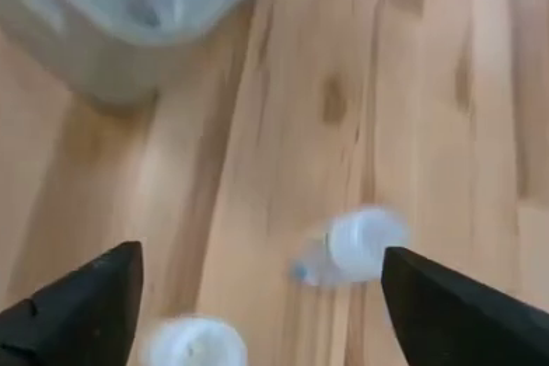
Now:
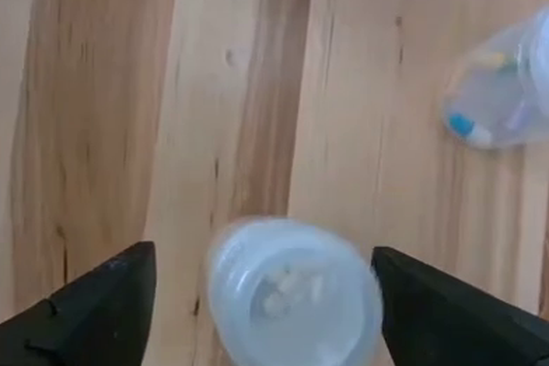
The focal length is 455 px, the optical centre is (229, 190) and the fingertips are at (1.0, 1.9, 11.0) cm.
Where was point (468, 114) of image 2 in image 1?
[305, 265]
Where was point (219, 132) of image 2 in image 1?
[155, 263]
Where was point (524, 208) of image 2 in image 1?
[334, 326]
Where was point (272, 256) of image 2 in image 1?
[192, 333]
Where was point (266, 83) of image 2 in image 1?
[189, 231]
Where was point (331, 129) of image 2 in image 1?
[225, 265]
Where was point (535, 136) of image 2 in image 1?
[341, 283]
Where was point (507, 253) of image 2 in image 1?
[324, 356]
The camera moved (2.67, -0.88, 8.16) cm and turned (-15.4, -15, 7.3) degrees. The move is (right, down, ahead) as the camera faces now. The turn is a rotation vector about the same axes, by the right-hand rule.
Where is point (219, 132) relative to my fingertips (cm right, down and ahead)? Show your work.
Match in image 1: (155, 263)
Lens distortion: small
Without the rotation = (155, 263) rotated by (15.4, 15, -7.3) degrees = (277, 141)
Parallax in x = 277 − 219 = 58 px
Pixels from centre = 277 − 229 = 48 px
Depth = (focal length × move right − pixels from centre × move ahead) ÷ parallax = (455 × 2.67 − 48 × 8.16) ÷ 58 = (1214.85 − 391.68) ÷ 58 = 823.17 ÷ 58 = 14.2 cm
Right of the camera = (x − centre x) × depth ÷ focal length = (219 − 229) × 14.2 ÷ 455 = -0.3 cm
Down from the camera = (y − centre y) × depth ÷ focal length = (132 − 190) × 14.2 ÷ 455 = -1.8 cm
From the fingertips = (right, down, depth) − fingertips = (-0.3, -1.8, 14.2) − (1.0, 1.9, 11.0) = (-1.3, -3.7, 3.2) cm
If I closed now, would that point be between the fingertips? no
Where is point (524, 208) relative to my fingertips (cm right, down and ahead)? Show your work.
Match in image 1: (334, 326)
Lens distortion: small
Without the rotation = (334, 326) rotated by (15.4, 15, -7.3) degrees = (474, 184)
Parallax in x = 474 − 524 = -50 px
Pixels from centre = 474 − 229 = 245 px
Depth = (focal length × move right − pixels from centre × move ahead) ÷ parallax = (455 × 2.67 − 245 × 8.16) ÷ (-50) = (1214.85 − 1999.2) ÷ (-50) = -784.35 ÷ (-50) = 15.7 cm
Right of the camera ≈ 10.3 cm
Down from the camera ≈ 0.6 cm
From the fingertips = (right, down, depth) − fingertips = (10.3, 0.6, 15.7) − (1.0, 1.9, 11.0) = (9.3, -1.3, 4.7) cm
If I closed now, would that point be between the fingertips? no
